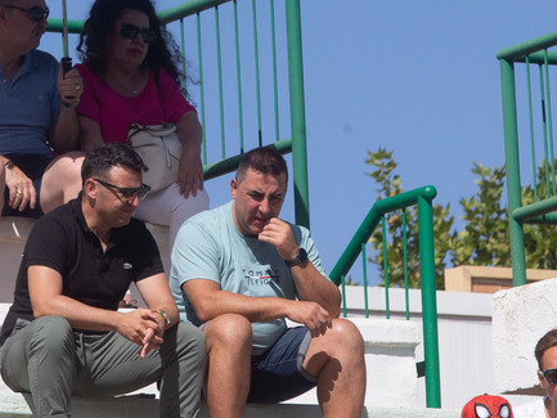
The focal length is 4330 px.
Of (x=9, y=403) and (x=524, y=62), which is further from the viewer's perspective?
(x=524, y=62)

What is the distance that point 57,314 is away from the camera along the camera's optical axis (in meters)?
14.6

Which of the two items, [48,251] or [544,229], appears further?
[544,229]

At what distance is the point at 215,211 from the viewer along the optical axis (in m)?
16.0

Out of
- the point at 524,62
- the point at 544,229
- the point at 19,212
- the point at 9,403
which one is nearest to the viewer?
the point at 9,403

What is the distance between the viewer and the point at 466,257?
1449 inches

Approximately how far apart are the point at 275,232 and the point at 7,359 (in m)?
1.36

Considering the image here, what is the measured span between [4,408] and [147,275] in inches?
30.8

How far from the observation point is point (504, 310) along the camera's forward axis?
70.6 feet

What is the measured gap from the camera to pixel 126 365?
1459 cm

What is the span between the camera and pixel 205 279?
15.4 m

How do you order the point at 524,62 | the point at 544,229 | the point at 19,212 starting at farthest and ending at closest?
the point at 544,229
the point at 524,62
the point at 19,212

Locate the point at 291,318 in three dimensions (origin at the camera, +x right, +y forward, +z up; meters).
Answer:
(0.04, 15.06, -0.38)

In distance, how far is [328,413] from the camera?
15.1 meters

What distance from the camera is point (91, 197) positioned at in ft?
49.4

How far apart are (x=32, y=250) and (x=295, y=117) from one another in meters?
4.67

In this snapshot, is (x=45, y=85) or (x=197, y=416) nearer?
(x=197, y=416)

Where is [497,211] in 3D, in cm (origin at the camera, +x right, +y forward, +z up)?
(186, 3700, -2)

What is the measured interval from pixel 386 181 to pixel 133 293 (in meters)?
19.1

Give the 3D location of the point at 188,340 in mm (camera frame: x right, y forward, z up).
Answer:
(-305, 14661, -444)

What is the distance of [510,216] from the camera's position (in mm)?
21574

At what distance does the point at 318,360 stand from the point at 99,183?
98 cm

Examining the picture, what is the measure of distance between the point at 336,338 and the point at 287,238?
0.78 meters
